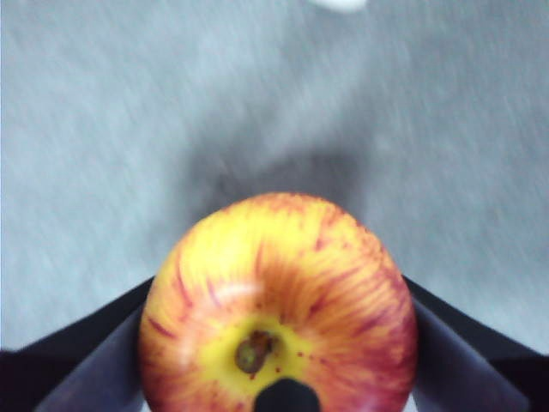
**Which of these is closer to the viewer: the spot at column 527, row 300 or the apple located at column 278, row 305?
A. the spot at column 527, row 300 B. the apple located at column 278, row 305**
B

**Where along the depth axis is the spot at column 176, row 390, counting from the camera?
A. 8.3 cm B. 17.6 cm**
A

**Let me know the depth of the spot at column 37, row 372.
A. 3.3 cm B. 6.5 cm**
B

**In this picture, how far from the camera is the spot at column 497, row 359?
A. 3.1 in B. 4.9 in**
A

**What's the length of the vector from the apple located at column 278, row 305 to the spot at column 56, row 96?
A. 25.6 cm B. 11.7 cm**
B

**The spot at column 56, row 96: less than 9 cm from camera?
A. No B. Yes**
A

